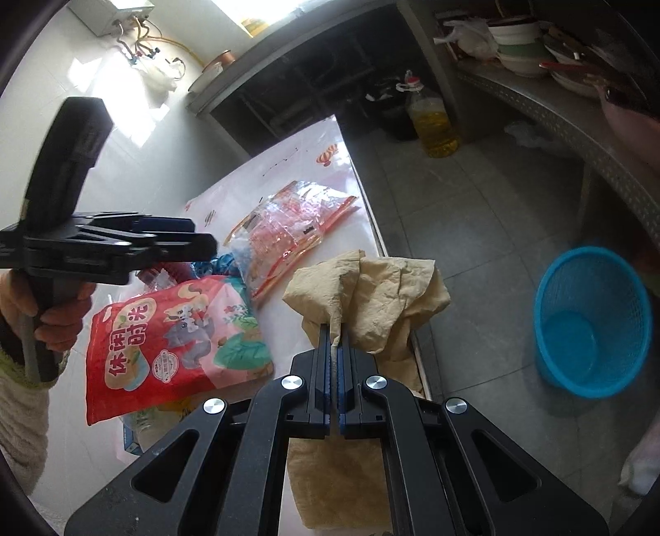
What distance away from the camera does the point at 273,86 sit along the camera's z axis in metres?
1.18

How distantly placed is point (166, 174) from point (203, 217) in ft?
1.33

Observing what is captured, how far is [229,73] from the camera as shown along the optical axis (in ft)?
2.56

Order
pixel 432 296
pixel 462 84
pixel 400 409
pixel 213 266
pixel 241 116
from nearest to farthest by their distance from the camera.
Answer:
pixel 400 409, pixel 432 296, pixel 213 266, pixel 462 84, pixel 241 116

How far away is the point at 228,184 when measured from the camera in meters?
0.56

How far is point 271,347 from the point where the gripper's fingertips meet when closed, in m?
0.09

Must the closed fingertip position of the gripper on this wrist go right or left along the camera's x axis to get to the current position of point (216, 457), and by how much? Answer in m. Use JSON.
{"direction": "left", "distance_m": 0.033}

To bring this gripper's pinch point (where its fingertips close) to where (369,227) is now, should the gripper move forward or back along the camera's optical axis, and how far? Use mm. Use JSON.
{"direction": "forward", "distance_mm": 84}

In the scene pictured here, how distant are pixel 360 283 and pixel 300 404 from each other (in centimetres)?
8.1

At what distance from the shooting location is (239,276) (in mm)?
249

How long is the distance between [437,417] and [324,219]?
0.704ft

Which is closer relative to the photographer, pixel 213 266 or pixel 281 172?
pixel 213 266

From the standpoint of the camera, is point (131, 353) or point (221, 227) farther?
point (221, 227)

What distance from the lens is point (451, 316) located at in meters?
0.59

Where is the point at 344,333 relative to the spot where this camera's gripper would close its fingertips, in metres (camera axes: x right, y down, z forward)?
(0.003, -0.008, -0.014)

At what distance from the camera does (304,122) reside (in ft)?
4.58

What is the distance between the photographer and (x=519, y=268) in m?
0.54

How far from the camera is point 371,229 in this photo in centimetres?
21.1

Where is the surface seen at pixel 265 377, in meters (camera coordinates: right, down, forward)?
(-0.056, 0.085, 0.186)

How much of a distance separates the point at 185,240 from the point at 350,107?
1.42 m

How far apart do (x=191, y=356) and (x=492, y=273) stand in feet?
2.20

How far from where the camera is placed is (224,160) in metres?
1.03

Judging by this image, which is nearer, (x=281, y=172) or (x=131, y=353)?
(x=131, y=353)

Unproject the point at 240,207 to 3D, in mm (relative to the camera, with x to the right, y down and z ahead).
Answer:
(-168, -114, 417)

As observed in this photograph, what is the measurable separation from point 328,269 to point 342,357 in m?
0.06

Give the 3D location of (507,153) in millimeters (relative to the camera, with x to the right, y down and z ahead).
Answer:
(655, -450, 721)

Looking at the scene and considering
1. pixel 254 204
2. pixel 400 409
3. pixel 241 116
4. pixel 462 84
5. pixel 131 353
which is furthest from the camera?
pixel 241 116
